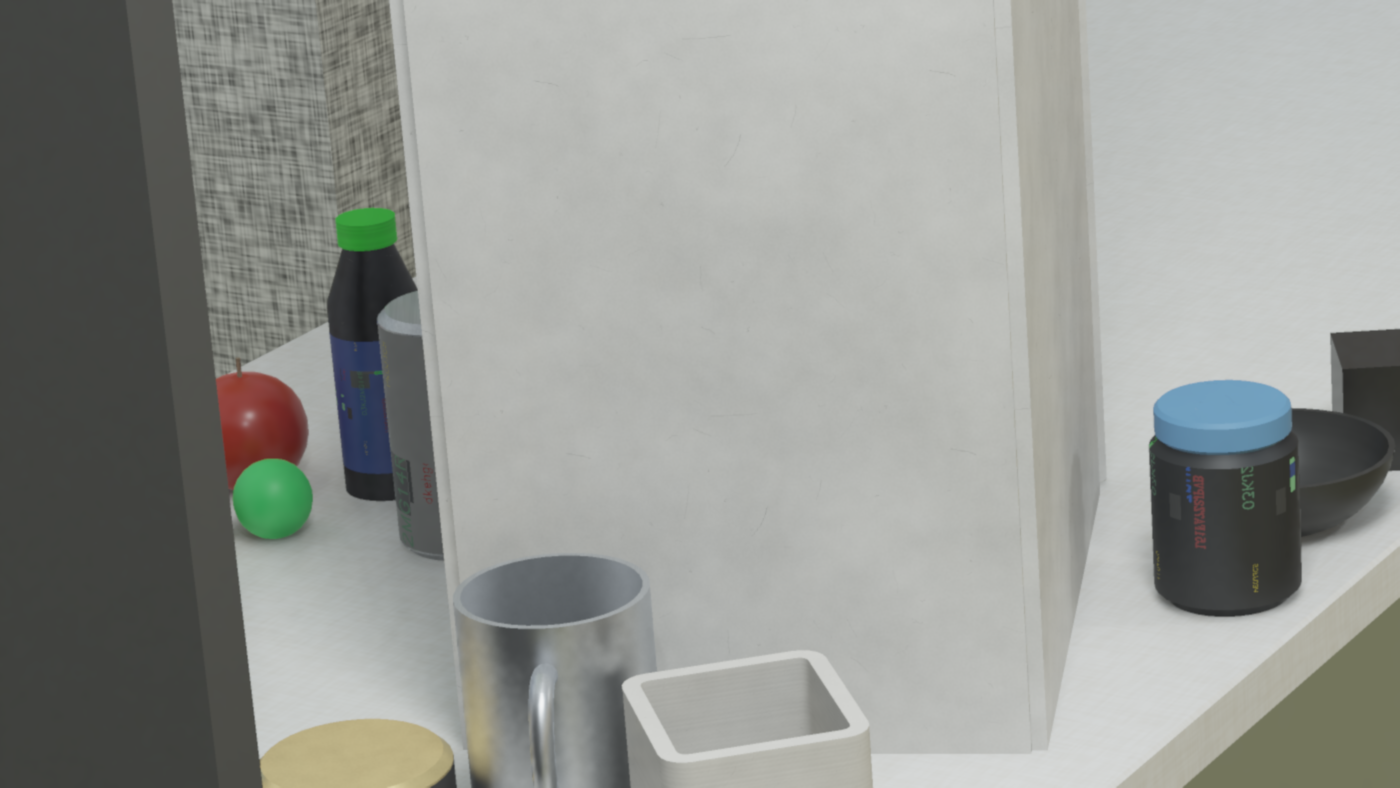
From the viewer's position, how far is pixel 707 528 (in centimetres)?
189.0

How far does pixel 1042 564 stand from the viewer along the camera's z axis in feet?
6.208

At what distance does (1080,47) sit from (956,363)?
0.320 meters

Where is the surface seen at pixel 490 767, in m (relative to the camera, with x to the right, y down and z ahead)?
(-0.086, 0.154, 1.828)

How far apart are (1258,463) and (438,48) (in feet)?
1.417

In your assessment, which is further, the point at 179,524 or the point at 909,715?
the point at 909,715

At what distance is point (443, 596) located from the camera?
212.0 cm

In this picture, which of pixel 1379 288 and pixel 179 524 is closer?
pixel 179 524

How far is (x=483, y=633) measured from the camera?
5.923ft

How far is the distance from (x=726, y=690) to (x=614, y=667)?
0.153 feet

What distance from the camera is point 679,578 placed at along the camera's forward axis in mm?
1900

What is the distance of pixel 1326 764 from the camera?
3.405 meters

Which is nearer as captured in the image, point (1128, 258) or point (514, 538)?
point (514, 538)

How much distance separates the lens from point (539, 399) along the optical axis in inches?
74.08

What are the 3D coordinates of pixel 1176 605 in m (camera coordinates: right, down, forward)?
(0.219, 0.097, 2.036)

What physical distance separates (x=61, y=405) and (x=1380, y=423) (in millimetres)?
1014

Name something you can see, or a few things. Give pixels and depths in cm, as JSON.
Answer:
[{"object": "ball", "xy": [272, 498], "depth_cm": 218.4}]

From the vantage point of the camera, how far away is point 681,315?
6.097 feet
